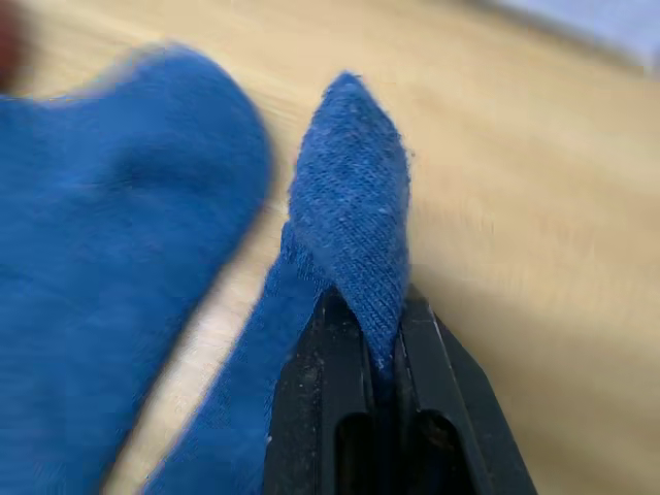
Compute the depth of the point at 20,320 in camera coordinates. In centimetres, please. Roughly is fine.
10

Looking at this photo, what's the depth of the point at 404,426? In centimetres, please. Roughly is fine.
6

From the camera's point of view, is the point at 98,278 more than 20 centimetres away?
No

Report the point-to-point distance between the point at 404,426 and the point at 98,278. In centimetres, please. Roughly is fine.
9

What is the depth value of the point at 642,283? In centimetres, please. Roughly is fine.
11

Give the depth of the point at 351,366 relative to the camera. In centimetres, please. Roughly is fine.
6

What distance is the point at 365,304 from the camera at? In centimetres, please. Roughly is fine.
7

